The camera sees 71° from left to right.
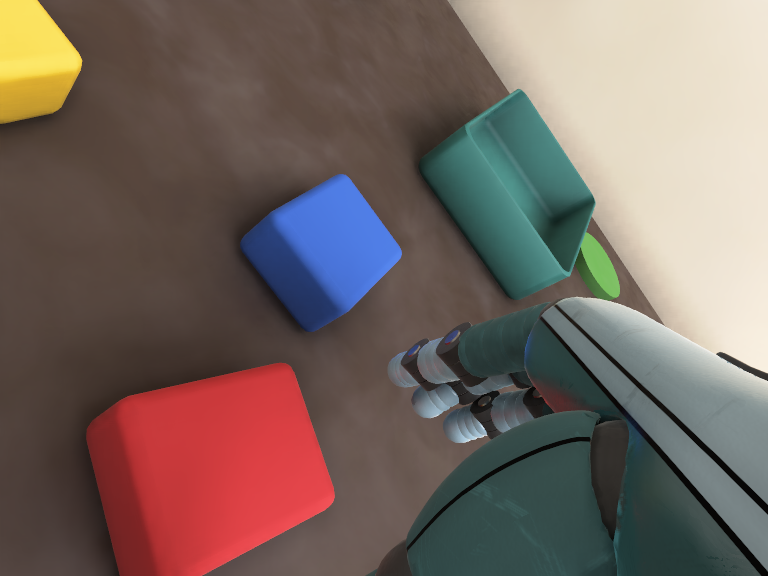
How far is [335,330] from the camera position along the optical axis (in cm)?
24.6

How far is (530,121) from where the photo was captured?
18.31 inches

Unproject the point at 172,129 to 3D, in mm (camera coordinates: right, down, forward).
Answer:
(-89, -67, 228)

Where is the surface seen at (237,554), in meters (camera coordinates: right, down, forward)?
(-0.039, 0.071, 0.145)

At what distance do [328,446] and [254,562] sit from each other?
5.2 centimetres

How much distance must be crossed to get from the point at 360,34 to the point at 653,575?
1.299ft

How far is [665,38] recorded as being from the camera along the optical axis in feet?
1.719

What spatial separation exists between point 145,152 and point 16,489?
0.129 metres

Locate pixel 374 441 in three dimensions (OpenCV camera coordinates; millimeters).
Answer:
(-4, 67, 234)

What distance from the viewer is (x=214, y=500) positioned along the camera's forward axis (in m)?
0.144

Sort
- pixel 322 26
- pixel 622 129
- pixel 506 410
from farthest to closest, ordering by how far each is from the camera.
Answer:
pixel 622 129 → pixel 322 26 → pixel 506 410

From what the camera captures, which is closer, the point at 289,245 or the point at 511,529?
the point at 511,529

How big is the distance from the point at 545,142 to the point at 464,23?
21.6 centimetres

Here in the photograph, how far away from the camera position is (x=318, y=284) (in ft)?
0.698

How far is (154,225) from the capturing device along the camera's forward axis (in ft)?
0.664

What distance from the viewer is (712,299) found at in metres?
0.614

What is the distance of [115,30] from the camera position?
0.752 feet

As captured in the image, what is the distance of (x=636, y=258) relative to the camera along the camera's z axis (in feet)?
2.067

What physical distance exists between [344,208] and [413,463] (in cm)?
11.9

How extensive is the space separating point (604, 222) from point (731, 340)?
7.90 inches

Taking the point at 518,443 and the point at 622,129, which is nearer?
the point at 518,443

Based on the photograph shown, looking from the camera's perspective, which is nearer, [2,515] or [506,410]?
[2,515]

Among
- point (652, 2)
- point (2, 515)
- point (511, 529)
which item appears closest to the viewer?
point (511, 529)
